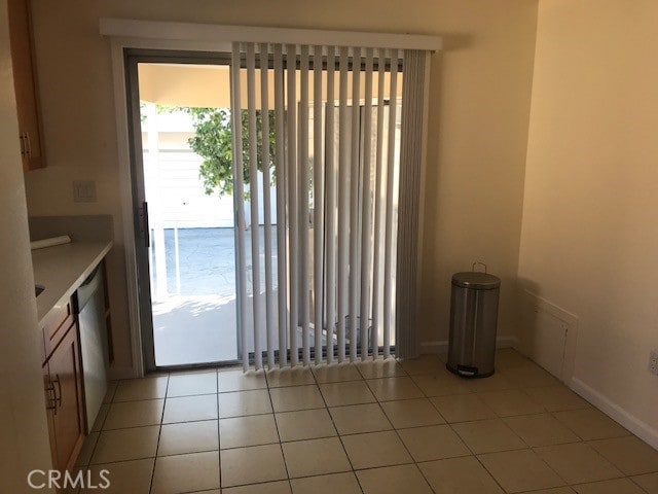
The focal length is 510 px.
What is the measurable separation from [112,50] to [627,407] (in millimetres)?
3409

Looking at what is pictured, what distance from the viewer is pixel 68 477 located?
2.14 metres

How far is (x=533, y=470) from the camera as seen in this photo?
2.37m

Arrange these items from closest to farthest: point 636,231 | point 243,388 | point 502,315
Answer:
point 636,231 < point 243,388 < point 502,315

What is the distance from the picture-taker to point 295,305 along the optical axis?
3346 mm

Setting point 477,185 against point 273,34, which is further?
point 477,185

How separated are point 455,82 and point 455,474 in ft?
7.72

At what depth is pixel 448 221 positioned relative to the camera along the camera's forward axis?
3535mm

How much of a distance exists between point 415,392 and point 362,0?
241cm

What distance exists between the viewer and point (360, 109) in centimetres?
321

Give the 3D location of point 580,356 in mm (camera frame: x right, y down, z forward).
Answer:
(1502, 654, 3074)

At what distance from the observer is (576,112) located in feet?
9.93

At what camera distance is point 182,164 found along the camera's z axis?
6.36 meters

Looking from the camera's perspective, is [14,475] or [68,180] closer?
[14,475]

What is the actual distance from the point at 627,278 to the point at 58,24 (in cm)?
336

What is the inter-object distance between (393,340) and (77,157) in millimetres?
2368

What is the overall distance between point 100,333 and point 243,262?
0.90m

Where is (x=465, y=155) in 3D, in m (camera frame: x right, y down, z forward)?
(0.92, -0.61, 3.46)

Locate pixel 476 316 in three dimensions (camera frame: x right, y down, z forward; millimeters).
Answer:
(940, 442, 3279)

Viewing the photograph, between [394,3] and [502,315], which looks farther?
[502,315]

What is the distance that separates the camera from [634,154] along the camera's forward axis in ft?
8.58

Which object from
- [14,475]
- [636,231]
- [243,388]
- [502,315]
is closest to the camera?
[14,475]

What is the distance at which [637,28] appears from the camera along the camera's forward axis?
8.45 ft
